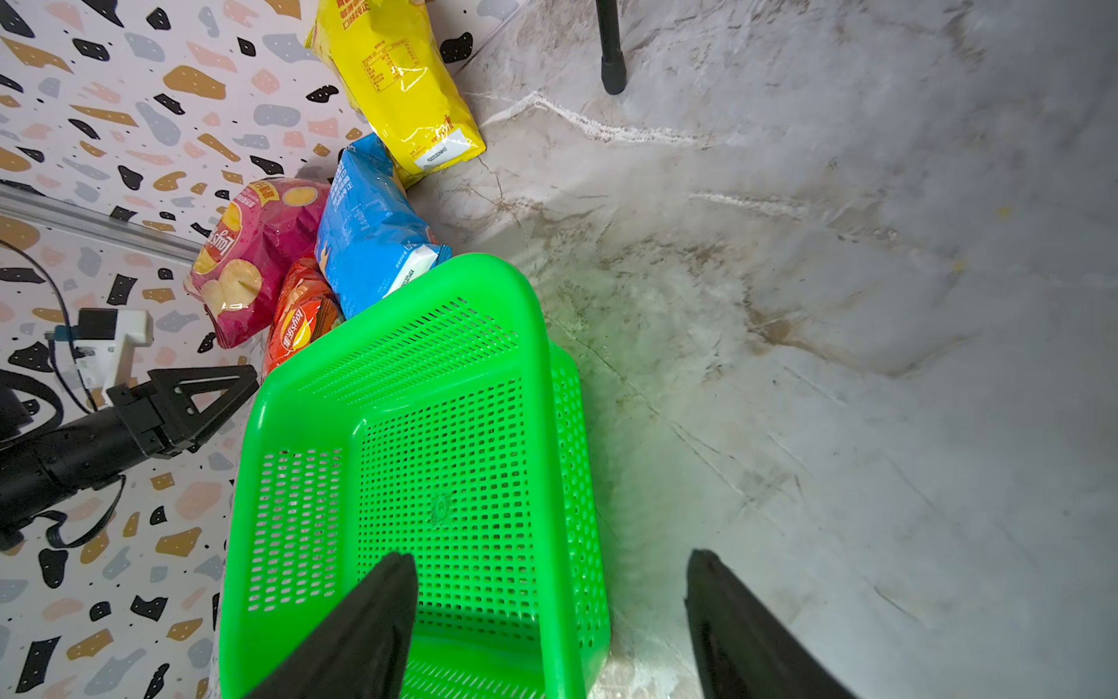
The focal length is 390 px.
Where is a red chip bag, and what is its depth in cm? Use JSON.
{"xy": [265, 234], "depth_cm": 46.1}
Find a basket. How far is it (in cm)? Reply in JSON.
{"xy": [417, 435], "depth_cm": 37.2}
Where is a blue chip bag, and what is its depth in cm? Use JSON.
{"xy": [374, 249], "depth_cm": 35.6}
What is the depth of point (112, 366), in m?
0.352
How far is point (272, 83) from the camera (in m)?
0.491
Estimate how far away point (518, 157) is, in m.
0.366
